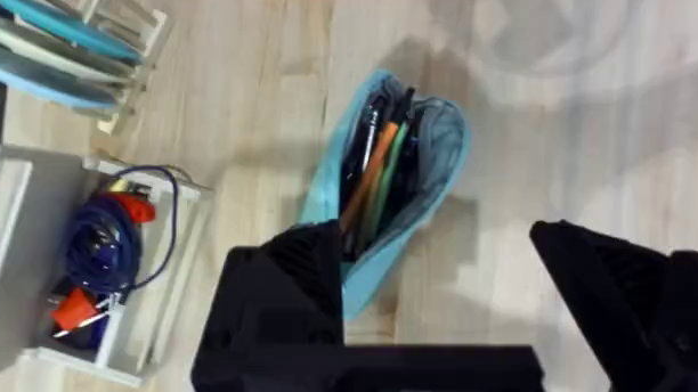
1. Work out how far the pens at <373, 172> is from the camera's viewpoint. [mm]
358 mm
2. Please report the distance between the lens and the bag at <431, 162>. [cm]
34.9 cm
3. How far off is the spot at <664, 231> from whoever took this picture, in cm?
40.4 cm
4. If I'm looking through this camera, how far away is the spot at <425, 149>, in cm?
36.1 cm
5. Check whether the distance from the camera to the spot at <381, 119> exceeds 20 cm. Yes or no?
Yes
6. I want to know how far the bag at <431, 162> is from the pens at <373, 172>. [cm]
5.0 cm
